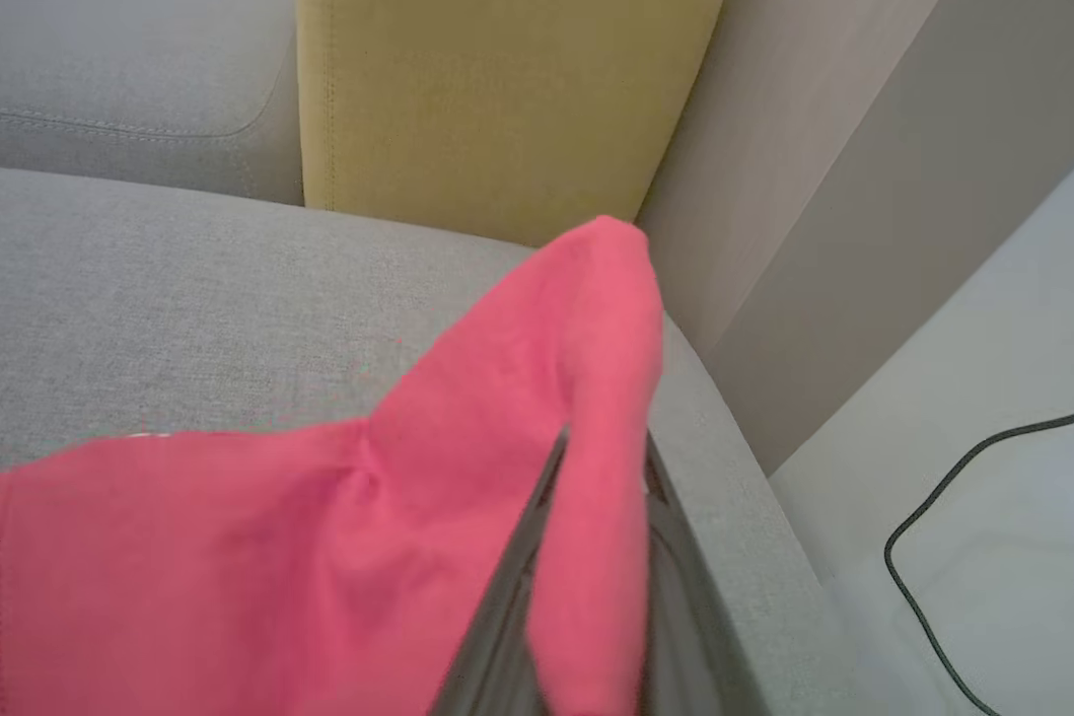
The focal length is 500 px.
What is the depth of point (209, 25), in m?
0.52
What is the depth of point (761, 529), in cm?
28.0
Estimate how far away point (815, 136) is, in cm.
34.2
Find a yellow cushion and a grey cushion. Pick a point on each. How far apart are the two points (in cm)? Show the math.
Yellow cushion: at (495, 93), depth: about 37.0 cm
Grey cushion: at (121, 80), depth: about 39.8 cm
Offset across the image: about 32.9 cm
Depth offset = 39.8 - 37.0 = 2.8 cm
Straight-line distance = sqrt(offset across the image^2 + depth offset^2) = sqrt(32.9^2 + 2.8^2) = 33.0 cm
